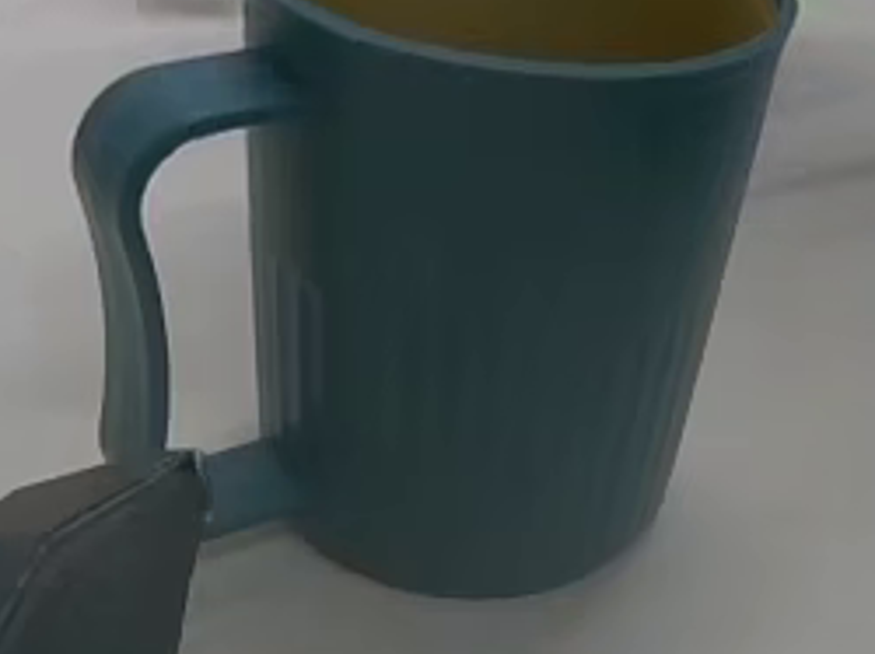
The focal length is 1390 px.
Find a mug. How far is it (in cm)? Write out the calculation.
Location: (498, 246)
Edges: (82, 126), (714, 298)
Apparent span = √((714 - 82)² + (298 - 126)²) = 655 px
True span ≈ 9.1 cm
Distance from the camera = focal length · true span / apparent span = 1390 · 9.1 / 655 = 19.3 cm
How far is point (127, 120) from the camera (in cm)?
17.2
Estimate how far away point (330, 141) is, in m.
0.178
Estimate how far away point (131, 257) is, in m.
0.180
